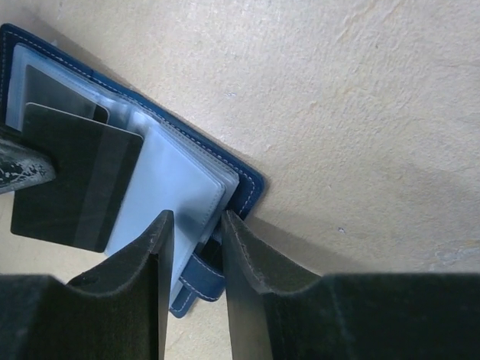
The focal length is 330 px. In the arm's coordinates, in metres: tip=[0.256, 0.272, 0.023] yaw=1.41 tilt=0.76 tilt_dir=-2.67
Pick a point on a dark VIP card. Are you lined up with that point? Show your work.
Dark VIP card: pixel (64, 214)
Where the gripper would land if it went straight down: (198, 215)
Error right in the image ~ -0.076 m
Error up in the image ~ -0.010 m
Image right, in the arm's axes = (cos(yaw), sin(yaw)) = (cos(1.41), sin(1.41)) = (0.160, 0.987)
Image up, in the arm's axes = (-sin(yaw), cos(yaw)) = (-0.987, 0.160)
Move = error right * image right + error up * image up = -0.076 * (0.160, 0.987) + (-0.010) * (-0.987, 0.160) = (-0.002, -0.077) m
New position = tip + move = (0.256, 0.272) + (-0.002, -0.077) = (0.254, 0.195) m
Length of the move = sqrt((-0.002)**2 + (-0.077)**2) = 0.077 m
Lined up (within 0.02 m)? 0.077 >= 0.02, so no
